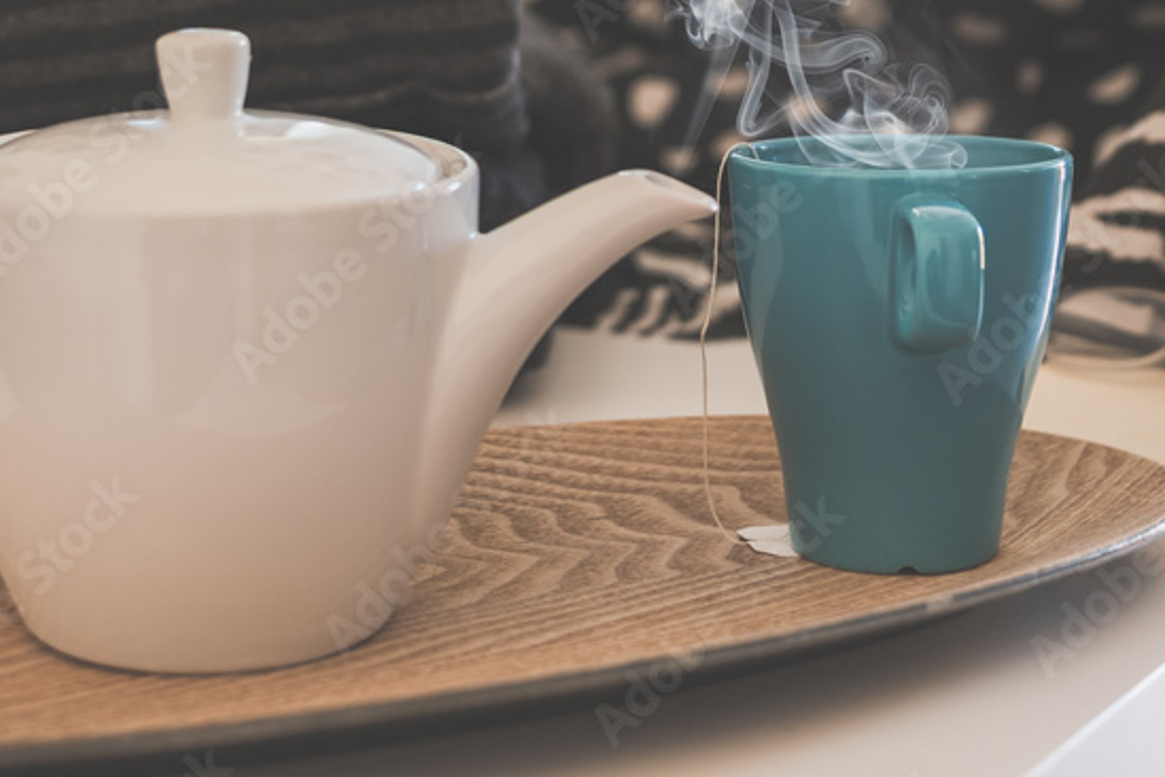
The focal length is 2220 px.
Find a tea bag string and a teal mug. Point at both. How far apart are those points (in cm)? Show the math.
Tea bag string: pixel (703, 355), depth ≈ 65.3 cm
Teal mug: pixel (898, 336), depth ≈ 60.4 cm
Gap across the image ≈ 5.0 cm
Depth gap = 65.3 - 60.4 = 4.9 cm
Total distance = sqrt(gap across the image^2 + depth gap^2) = sqrt(5.0^2 + 4.9^2) = 7.0 cm
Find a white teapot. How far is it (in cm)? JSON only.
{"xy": [200, 353], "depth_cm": 51.8}
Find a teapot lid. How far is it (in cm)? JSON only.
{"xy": [209, 147], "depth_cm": 54.0}
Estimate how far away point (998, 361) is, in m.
0.613
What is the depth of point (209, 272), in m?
0.516
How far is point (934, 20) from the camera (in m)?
1.153
